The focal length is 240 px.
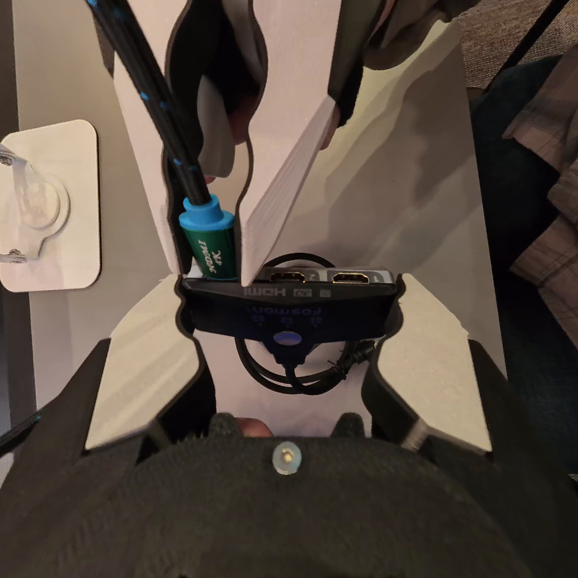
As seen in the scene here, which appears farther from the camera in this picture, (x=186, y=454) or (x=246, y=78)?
(x=246, y=78)

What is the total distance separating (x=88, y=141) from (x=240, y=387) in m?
0.381

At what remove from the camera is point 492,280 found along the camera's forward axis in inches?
9.39

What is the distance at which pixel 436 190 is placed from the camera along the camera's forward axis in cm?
24.9

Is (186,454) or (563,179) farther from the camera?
(563,179)

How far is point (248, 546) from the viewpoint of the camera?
0.039 meters

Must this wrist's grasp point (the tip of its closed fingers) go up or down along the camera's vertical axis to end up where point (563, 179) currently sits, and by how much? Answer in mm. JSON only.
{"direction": "up", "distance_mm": 83}

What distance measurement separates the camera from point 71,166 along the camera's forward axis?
12.94 inches

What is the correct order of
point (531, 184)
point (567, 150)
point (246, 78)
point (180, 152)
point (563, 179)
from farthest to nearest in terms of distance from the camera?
point (531, 184) > point (567, 150) > point (563, 179) > point (246, 78) > point (180, 152)

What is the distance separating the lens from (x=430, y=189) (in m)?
0.250

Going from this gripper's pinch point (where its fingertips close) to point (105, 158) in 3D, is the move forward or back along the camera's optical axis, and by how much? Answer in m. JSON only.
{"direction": "forward", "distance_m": 0.181}

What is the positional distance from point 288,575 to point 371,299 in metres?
0.083

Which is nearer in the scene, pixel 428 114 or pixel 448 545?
pixel 448 545

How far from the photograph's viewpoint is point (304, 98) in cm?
7.0

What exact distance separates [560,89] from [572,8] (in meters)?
1.186

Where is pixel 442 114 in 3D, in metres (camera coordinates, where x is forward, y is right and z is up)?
(0.250, 0.158, 0.179)

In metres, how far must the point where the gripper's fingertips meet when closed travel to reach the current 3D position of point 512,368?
0.279

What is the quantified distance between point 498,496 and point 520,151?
0.353 metres

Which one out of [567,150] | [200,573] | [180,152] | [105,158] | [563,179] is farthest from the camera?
[105,158]

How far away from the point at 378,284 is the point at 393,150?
8.89 inches

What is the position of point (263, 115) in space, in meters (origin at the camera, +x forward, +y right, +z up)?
(0.072, -0.008, 0.052)

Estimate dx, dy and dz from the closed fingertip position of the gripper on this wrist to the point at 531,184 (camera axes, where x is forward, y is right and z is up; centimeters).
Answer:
(11.4, 25.6, 10.0)

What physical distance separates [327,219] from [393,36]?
14.4 centimetres

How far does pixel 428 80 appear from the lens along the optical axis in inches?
9.94

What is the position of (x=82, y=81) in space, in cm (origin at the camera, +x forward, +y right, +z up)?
(33.2, -28.3, 28.4)

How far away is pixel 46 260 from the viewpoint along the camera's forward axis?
1.093ft

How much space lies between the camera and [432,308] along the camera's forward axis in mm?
94
